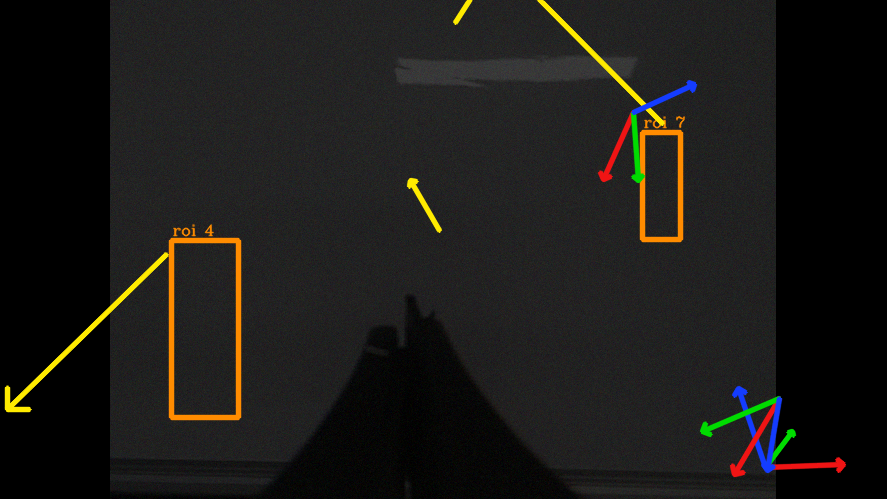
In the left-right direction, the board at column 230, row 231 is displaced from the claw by 9.1 cm to the left.
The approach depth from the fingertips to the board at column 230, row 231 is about 23.4 cm.
